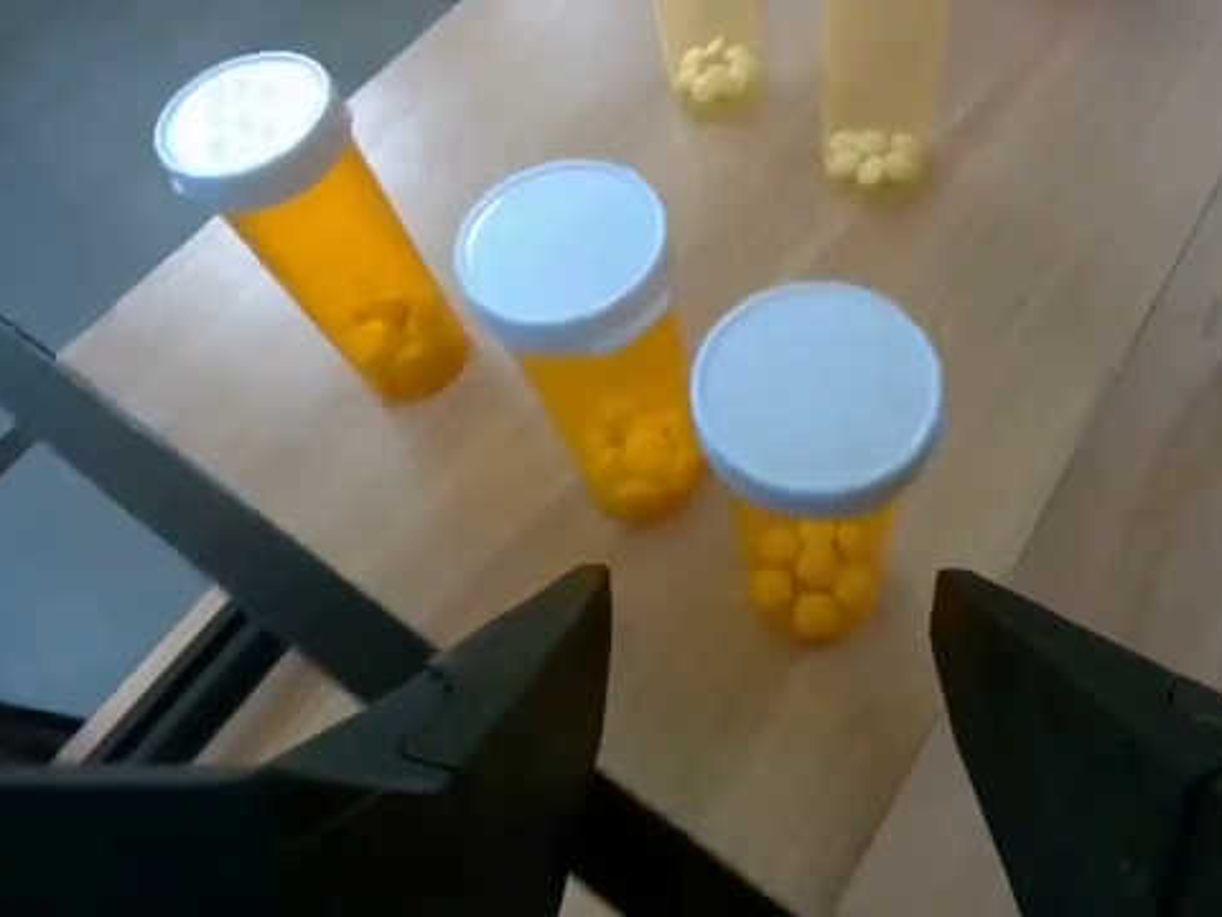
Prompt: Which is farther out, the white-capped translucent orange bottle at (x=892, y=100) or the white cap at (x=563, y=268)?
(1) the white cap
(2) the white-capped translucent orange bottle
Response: 2

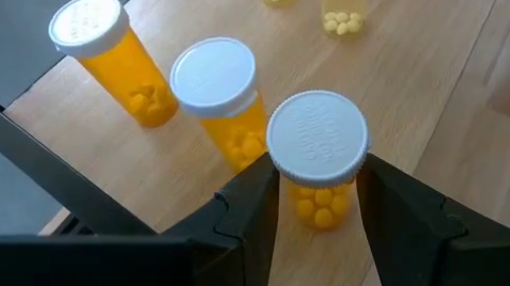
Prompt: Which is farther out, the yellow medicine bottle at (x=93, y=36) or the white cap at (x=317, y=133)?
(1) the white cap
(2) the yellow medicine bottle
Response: 2

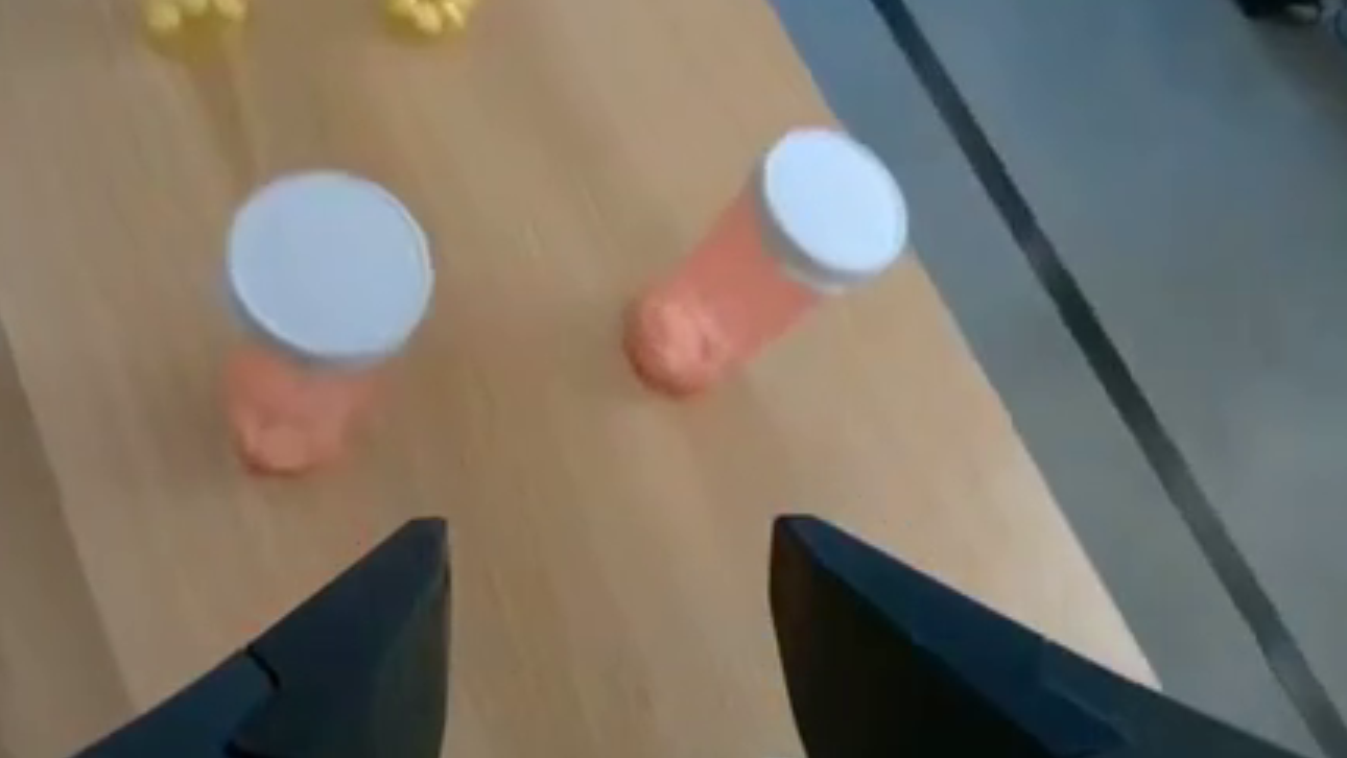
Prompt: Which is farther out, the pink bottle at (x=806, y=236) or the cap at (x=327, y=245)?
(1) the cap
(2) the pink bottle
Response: 2

